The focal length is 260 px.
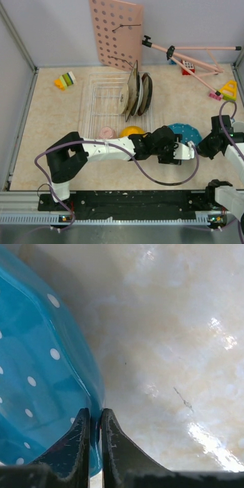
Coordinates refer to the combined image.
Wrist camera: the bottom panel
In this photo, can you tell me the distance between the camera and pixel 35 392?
19.3cm

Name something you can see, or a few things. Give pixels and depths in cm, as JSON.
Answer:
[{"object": "counter", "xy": [242, 349], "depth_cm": 16.7}]

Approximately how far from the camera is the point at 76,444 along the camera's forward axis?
0.089m

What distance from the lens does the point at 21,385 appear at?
0.643ft

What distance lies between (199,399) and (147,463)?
0.424 feet

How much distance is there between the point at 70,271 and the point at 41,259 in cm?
2.0

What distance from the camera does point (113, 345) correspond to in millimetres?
188

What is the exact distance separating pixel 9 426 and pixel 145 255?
173 mm

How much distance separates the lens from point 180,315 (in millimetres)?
165

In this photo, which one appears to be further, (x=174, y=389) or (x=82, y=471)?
(x=174, y=389)

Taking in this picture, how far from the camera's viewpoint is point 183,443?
0.225 meters

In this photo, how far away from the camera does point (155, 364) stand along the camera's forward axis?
0.620ft

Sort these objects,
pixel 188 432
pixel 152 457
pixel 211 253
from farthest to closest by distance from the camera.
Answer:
pixel 152 457 → pixel 188 432 → pixel 211 253

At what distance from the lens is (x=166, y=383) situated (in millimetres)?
195

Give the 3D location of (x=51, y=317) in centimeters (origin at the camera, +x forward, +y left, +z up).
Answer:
(13.0, 3.5, 2.4)

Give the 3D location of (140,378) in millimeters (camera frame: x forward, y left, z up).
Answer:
(198, -14, -9)

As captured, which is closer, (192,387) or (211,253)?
(211,253)
